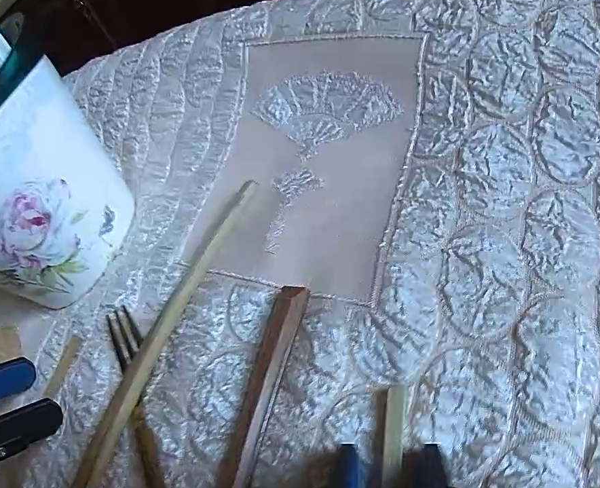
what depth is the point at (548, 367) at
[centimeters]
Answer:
Estimated at 10.7 centimeters.
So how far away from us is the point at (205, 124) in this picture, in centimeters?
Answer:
The depth is 23.2 centimeters.
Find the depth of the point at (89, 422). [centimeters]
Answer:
Its depth is about 16.1 centimeters.
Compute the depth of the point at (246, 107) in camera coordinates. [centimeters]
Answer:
Around 22.1 centimeters.
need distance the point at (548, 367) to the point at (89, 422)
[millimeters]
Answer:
I get 186 millimeters.
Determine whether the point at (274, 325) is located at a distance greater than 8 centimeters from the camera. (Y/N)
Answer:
Y
